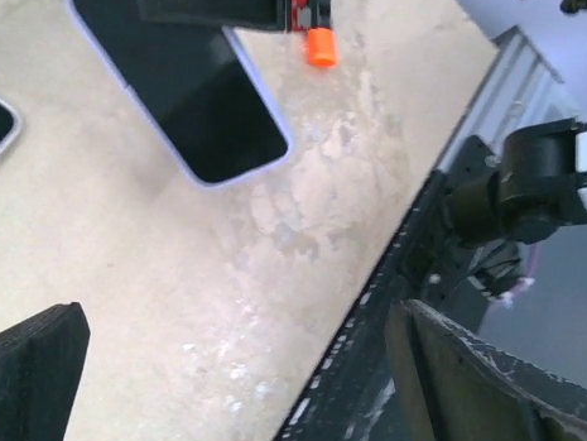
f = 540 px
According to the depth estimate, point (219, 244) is 42.8 centimetres from the camera.
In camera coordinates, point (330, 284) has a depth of 47.4 centimetres.
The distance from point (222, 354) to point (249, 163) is 15.3 centimetres.
